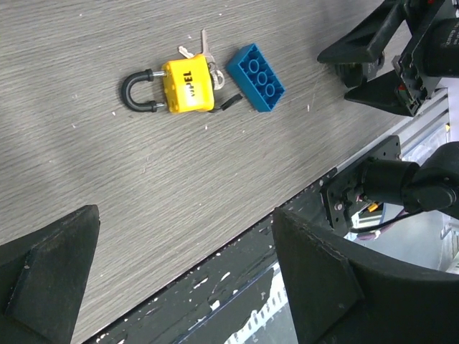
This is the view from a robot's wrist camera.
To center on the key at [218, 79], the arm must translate right.
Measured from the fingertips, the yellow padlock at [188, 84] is 148 mm away.
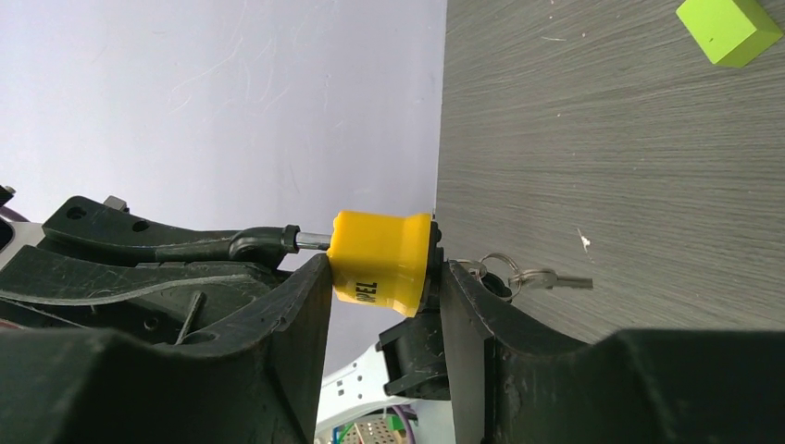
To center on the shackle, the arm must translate left.
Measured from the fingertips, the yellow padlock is 15 mm away.
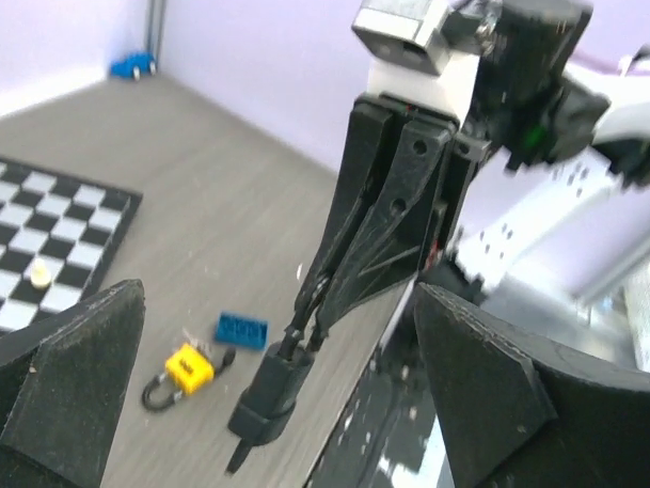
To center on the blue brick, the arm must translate left.
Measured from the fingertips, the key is 113 mm away.
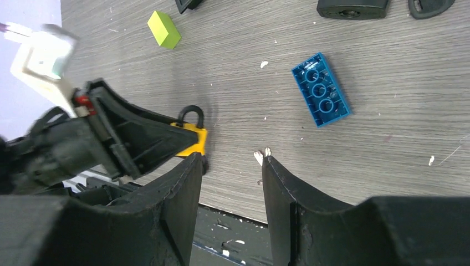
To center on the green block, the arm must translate left.
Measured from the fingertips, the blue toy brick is 136 mm away.
